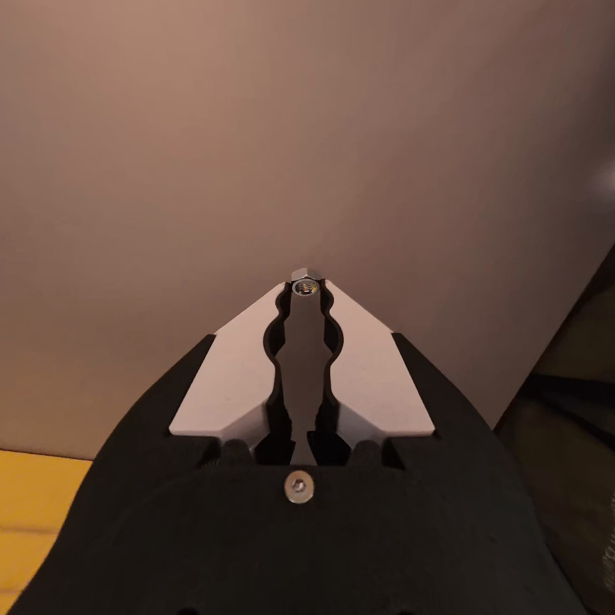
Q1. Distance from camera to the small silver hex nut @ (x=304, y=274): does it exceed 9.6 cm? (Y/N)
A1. Y

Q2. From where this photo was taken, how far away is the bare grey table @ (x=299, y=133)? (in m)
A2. Approximately 0.151 m

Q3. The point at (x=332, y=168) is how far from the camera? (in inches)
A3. Approximately 6.3 in

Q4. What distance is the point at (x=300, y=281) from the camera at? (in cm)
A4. Approximately 14.6 cm

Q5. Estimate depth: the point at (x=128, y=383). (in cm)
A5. Approximately 17.7 cm

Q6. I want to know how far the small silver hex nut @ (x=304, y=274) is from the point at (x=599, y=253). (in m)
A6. Approximately 0.254 m

